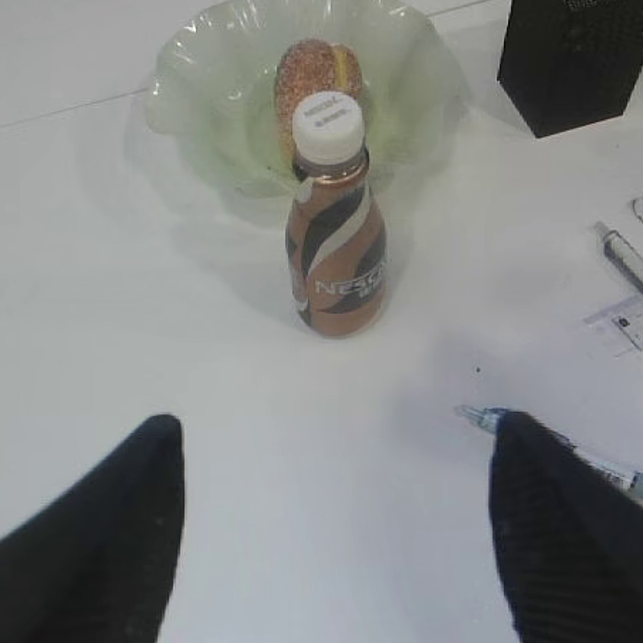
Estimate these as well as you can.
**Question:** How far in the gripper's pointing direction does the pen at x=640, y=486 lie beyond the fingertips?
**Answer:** 8in

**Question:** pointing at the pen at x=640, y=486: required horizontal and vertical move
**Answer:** Right: 6in, down: 6in

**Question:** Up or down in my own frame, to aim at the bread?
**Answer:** Up

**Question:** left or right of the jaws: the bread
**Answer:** Left

